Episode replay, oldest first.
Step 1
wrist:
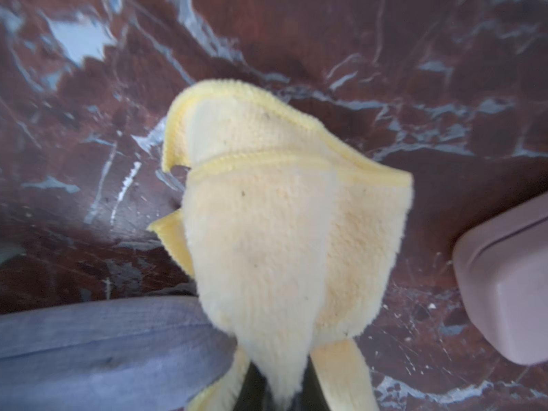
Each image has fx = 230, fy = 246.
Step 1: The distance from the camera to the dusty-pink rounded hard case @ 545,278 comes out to 4 in.
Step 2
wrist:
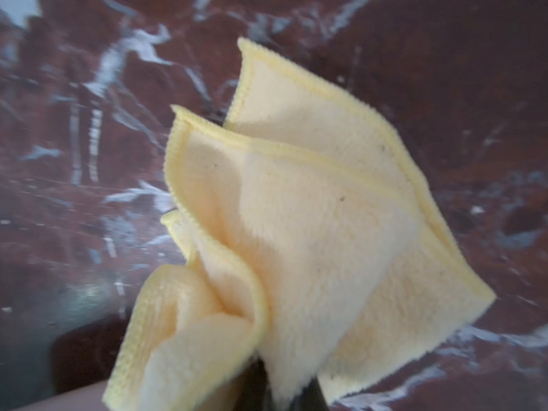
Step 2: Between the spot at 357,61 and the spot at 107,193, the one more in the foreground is the spot at 357,61.
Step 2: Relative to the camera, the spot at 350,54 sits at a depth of 4 in.
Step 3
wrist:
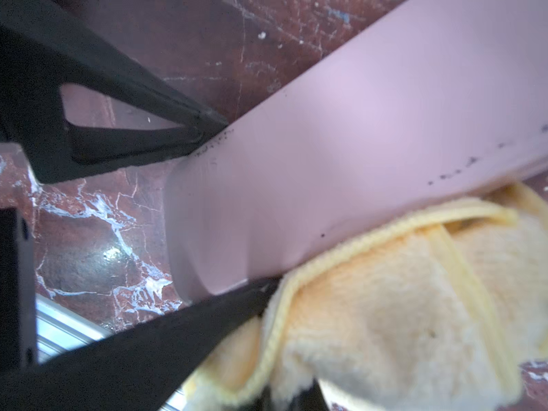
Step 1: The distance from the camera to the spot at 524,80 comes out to 4 in.
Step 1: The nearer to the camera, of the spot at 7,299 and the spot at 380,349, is the spot at 7,299.
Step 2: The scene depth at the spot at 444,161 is 4 in.
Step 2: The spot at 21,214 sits 5 in from the camera.
